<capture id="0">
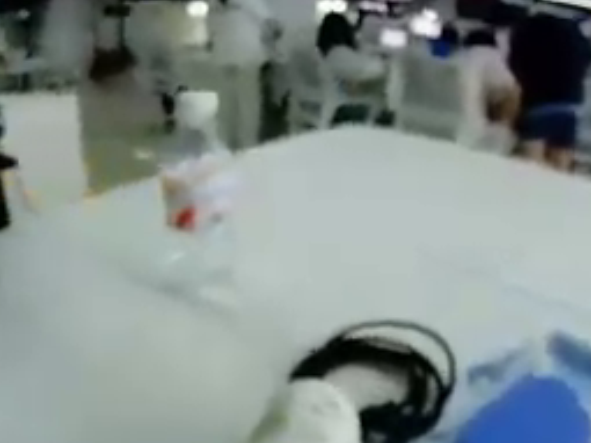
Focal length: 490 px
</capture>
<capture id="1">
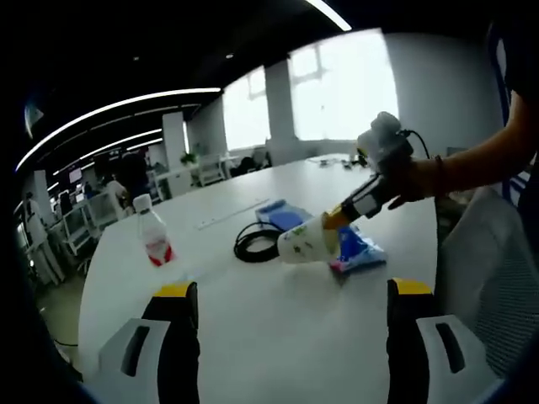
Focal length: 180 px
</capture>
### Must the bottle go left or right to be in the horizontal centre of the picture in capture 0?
Right.

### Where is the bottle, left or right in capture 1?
Left.

